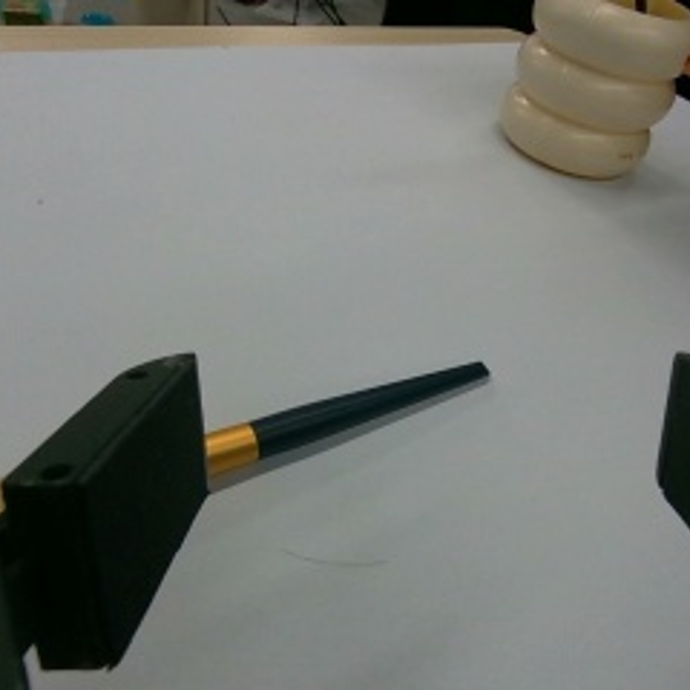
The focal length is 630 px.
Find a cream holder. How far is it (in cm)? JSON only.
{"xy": [602, 58], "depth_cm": 35.4}
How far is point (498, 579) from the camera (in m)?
0.193
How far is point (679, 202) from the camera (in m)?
0.419
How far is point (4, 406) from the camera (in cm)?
19.9
